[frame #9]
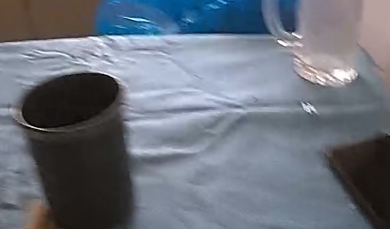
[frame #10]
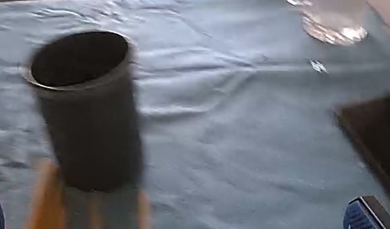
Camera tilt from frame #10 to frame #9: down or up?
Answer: up
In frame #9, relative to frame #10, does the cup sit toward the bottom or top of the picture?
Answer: bottom
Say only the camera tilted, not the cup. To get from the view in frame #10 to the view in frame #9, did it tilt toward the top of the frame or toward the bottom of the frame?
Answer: toward the top of the frame
